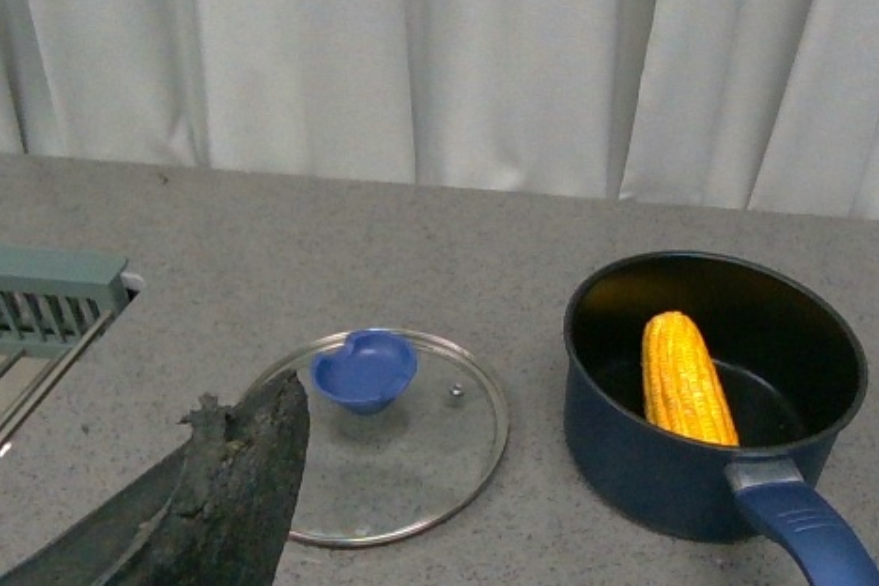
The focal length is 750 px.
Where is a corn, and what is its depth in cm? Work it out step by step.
Location: (686, 400)
Opposite edges: (644, 396), (716, 373)
Apparent size = √((716 - 644)² + (396 - 373)²) = 76 px
True size ≈ 4.3 cm
Depth = focal length · true size / apparent size = 750 · 4.3 / 76 = 42.4 cm
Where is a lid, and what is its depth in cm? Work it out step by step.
Location: (393, 470)
Opposite edges: (367, 331), (412, 533)
Apparent size = √((412 - 367)² + (533 - 331)²) = 207 px
True size ≈ 12.2 cm
Depth = focal length · true size / apparent size = 750 · 12.2 / 207 = 44.2 cm
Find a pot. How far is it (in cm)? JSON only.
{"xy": [786, 354], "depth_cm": 48.3}
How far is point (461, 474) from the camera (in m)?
0.44
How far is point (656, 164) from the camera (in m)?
0.70
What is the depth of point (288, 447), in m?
0.09
